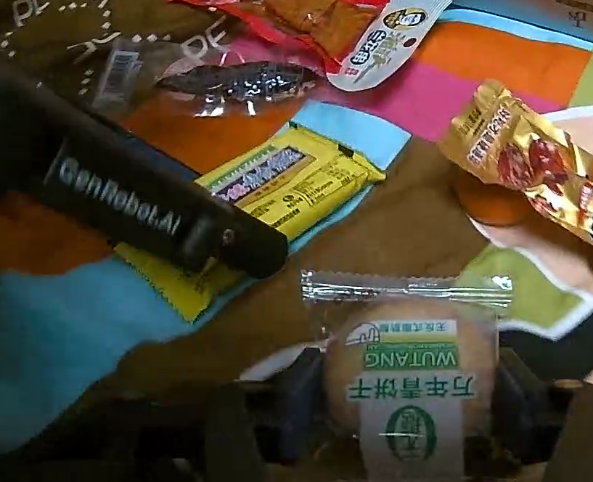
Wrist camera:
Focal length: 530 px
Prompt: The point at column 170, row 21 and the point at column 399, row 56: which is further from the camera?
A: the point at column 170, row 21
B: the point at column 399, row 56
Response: A: the point at column 170, row 21

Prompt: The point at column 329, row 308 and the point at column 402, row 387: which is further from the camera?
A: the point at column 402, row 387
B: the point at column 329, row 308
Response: B: the point at column 329, row 308

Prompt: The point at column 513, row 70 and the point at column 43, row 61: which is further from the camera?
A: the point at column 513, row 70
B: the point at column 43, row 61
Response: B: the point at column 43, row 61

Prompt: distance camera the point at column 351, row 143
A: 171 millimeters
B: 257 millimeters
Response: B: 257 millimeters

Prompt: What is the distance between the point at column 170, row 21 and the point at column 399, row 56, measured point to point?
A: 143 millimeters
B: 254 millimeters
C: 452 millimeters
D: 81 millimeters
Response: A: 143 millimeters

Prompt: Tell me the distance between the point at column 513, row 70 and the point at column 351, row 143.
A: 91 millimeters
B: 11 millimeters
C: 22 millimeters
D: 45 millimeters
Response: A: 91 millimeters

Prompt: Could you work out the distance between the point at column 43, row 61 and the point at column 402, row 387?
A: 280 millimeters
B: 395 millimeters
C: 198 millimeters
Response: A: 280 millimeters

